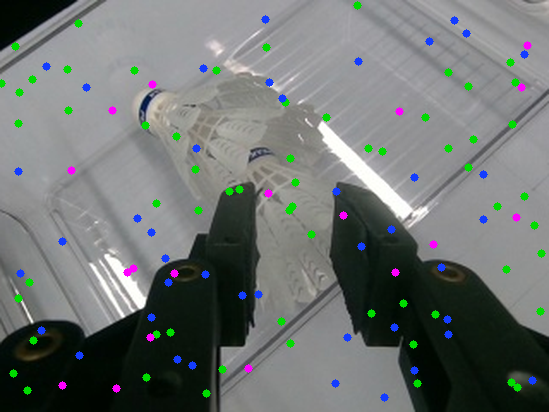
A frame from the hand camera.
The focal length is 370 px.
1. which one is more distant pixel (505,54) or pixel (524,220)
Pixel (505,54).
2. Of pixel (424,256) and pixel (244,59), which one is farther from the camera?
Pixel (244,59).
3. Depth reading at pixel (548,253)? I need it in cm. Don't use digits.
Eighteen centimetres.
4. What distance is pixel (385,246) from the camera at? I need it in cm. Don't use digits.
Seven centimetres.
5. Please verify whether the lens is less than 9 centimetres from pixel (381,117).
No.
